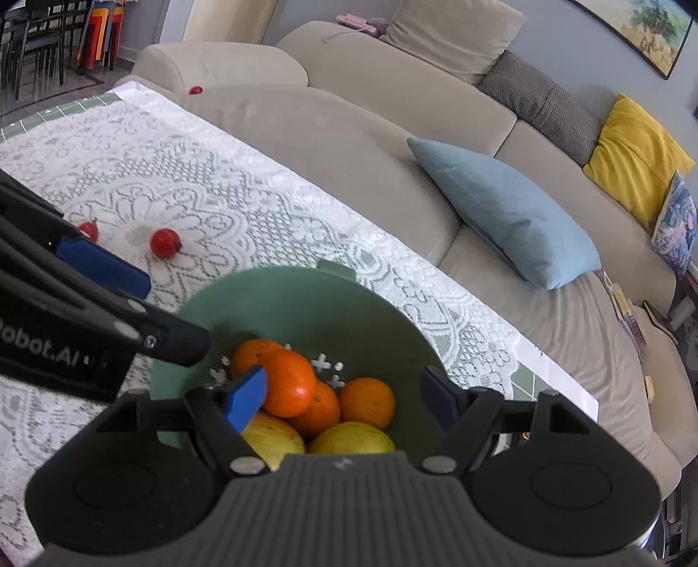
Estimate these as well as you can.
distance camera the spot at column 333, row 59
103.2 cm
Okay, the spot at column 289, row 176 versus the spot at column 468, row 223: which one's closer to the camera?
the spot at column 289, row 176
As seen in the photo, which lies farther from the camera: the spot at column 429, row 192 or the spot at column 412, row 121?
the spot at column 412, row 121
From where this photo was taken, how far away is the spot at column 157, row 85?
65.4 cm
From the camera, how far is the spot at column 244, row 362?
22.8 cm
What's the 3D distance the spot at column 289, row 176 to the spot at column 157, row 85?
59.5 cm
